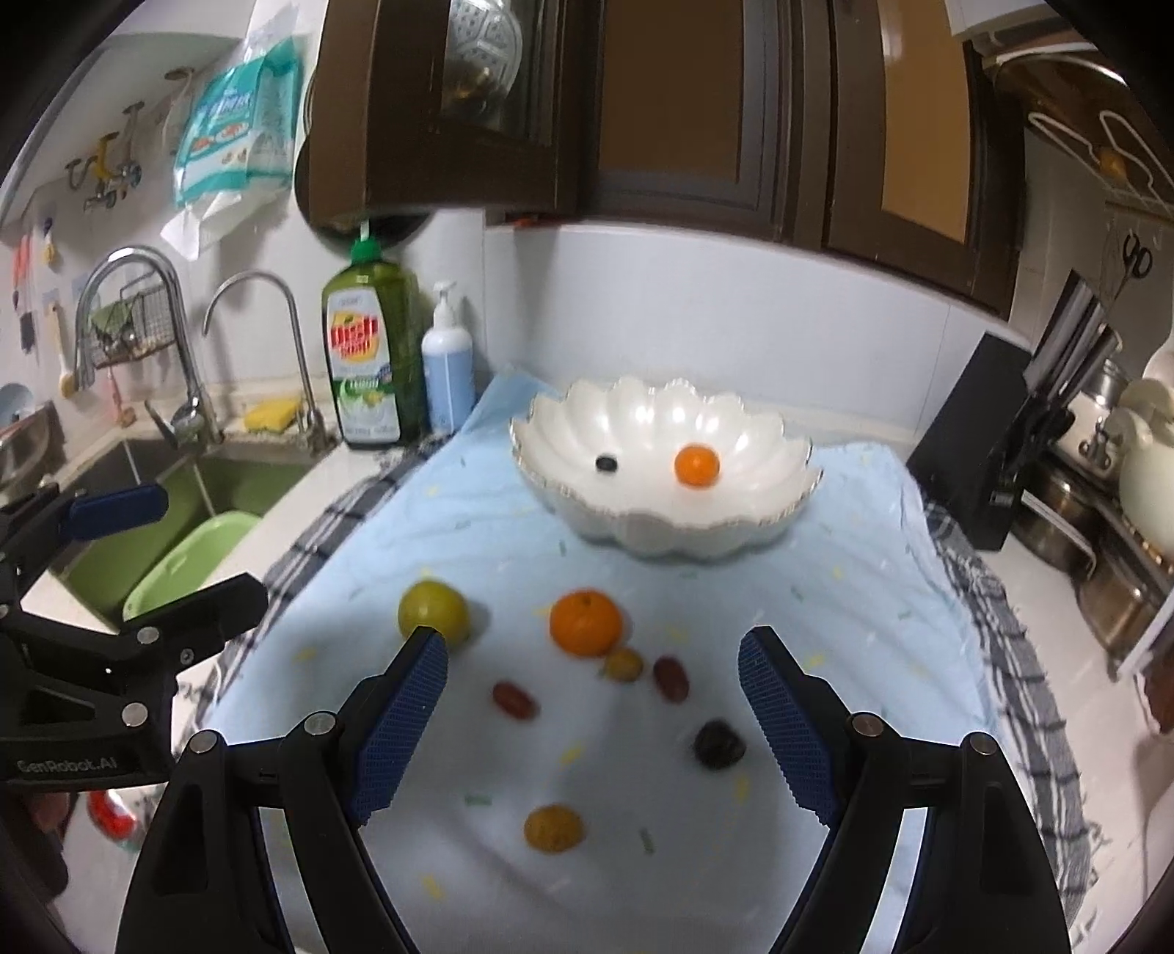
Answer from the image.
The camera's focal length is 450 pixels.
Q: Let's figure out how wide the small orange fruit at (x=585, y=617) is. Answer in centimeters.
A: 4.6 cm
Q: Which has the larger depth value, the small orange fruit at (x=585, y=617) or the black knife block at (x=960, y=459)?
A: the black knife block
